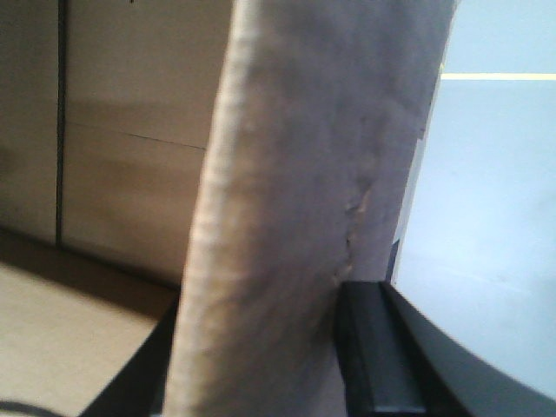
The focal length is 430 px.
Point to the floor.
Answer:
(486, 218)

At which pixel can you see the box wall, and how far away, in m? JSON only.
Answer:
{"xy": [131, 130], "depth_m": 0.364}

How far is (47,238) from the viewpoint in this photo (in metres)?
0.412

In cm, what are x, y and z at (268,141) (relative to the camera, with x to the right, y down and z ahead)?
(-0.1, -0.8, 6.3)

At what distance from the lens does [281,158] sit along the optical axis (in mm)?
67

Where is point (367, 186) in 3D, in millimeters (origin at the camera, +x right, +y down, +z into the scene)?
(26, -2, 121)

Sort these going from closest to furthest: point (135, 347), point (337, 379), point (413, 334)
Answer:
point (413, 334)
point (337, 379)
point (135, 347)

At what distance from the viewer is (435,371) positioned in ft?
0.226

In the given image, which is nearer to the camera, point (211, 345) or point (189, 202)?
point (211, 345)

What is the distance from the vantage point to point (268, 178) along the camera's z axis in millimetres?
65

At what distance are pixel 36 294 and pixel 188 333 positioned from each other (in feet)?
1.062

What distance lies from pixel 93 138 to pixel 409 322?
0.359 meters

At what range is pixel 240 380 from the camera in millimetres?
69

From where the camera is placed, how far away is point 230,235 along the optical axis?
61mm

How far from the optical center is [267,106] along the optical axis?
0.199ft

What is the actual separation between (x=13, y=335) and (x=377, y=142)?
0.913 feet

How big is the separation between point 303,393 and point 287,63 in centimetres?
7.5

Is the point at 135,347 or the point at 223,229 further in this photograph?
the point at 135,347

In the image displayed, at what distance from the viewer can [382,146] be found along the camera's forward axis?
12.6 centimetres
